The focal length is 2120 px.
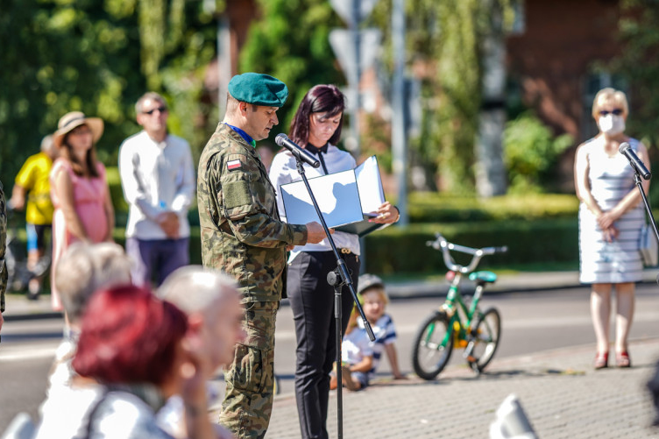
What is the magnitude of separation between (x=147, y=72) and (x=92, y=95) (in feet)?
30.1

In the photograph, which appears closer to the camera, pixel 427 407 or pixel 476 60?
pixel 427 407

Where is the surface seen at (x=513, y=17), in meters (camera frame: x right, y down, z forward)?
(3.61, -3.98, 41.79)

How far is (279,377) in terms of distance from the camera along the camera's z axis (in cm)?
1729

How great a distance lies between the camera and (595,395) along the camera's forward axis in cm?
1520

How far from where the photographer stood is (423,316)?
2465 cm

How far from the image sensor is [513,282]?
31.5 m

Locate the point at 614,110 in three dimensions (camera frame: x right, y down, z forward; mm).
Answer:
(2225, -848, 16570)

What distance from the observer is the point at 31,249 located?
26.8 meters

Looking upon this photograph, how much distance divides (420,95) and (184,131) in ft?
41.9

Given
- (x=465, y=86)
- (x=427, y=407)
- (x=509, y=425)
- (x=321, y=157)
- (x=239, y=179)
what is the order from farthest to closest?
(x=465, y=86)
(x=427, y=407)
(x=321, y=157)
(x=239, y=179)
(x=509, y=425)

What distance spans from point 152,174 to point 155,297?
11540mm

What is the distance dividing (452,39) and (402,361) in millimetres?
21412

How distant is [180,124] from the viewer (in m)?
58.1

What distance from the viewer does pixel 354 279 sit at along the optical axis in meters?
12.1

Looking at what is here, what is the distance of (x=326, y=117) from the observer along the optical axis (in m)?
11.5

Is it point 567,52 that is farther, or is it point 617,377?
point 567,52

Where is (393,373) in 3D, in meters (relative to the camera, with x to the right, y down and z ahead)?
(0.51, 1.23, 16.96)

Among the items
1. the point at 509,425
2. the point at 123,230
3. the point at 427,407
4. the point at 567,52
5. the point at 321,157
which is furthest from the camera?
the point at 567,52

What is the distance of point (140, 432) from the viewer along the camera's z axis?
4.97 meters

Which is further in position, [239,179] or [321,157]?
[321,157]

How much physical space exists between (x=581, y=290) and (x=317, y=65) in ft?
82.8

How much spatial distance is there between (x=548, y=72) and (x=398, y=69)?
2830 cm
